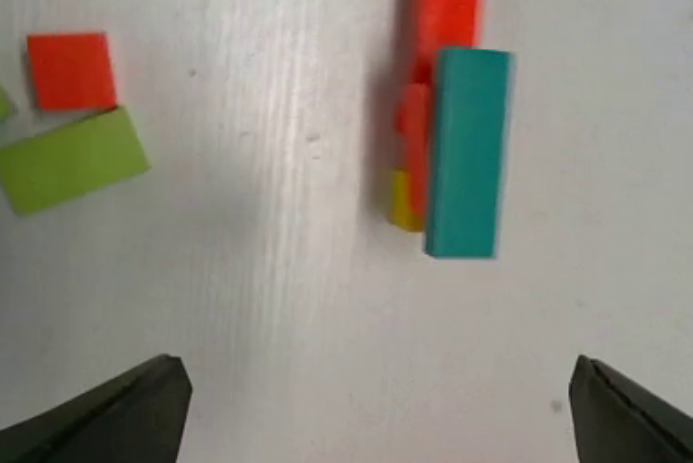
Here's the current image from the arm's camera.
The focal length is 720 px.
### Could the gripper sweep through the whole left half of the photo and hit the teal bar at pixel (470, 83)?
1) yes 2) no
2)

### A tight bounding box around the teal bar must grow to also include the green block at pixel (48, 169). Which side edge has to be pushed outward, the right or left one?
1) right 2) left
2)

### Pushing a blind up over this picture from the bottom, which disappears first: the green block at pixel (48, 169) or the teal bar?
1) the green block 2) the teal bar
1)

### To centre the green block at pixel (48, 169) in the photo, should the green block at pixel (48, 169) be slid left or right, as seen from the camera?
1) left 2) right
2)

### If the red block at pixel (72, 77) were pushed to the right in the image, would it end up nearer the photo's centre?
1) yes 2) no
1)

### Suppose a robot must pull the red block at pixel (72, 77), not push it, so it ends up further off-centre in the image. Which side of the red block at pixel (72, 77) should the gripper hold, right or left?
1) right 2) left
2)

